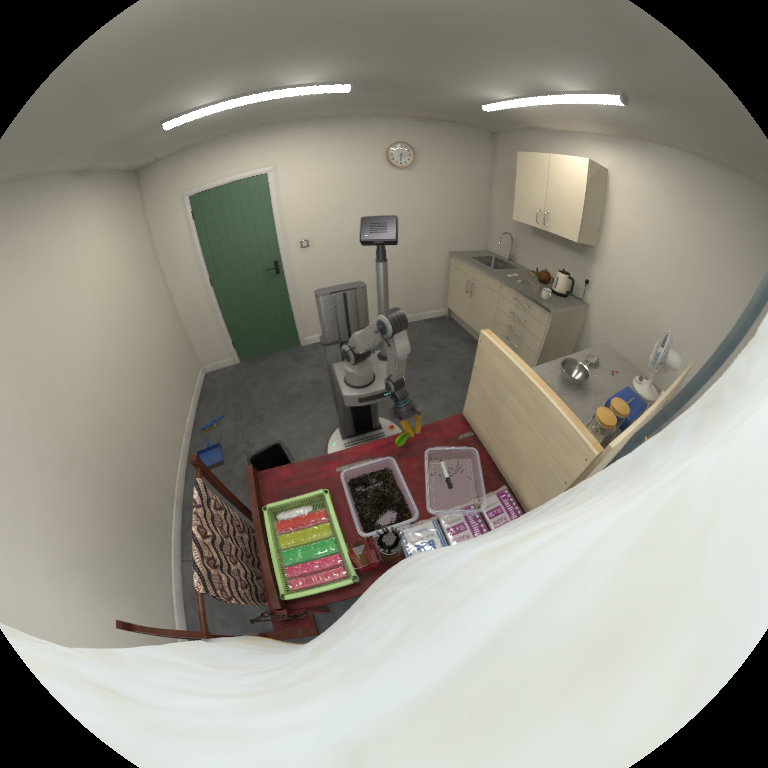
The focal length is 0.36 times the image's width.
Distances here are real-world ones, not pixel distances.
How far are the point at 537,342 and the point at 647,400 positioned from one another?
115.5cm

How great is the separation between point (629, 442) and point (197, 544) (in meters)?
1.18

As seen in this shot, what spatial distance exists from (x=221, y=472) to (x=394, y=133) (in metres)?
3.50

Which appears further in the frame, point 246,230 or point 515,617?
point 246,230

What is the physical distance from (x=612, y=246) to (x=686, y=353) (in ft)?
3.42

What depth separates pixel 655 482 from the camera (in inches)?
5.68

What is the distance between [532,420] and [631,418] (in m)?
0.65

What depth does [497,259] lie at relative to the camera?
111.68 inches

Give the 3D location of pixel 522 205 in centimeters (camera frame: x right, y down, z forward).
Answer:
(128.7, -165.8, 194.6)

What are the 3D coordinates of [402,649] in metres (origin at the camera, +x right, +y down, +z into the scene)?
(0.012, 0.176, 0.121)

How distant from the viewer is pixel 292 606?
2.215ft

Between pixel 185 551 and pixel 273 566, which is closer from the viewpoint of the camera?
pixel 273 566

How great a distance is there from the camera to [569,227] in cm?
158.6

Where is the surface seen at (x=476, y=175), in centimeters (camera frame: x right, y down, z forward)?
(107.1, -241.5, 241.1)

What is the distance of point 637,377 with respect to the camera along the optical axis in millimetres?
1149

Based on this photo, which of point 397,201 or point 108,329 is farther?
point 397,201

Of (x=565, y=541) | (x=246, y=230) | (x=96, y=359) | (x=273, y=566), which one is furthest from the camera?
(x=246, y=230)

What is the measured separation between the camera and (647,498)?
0.11 meters

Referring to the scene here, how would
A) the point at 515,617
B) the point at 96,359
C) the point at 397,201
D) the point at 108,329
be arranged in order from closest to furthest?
the point at 515,617 → the point at 96,359 → the point at 108,329 → the point at 397,201

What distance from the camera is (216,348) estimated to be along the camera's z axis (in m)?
2.76

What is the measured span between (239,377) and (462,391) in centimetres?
236.8

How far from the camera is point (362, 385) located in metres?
1.26

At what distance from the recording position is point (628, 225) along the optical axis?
1269 mm
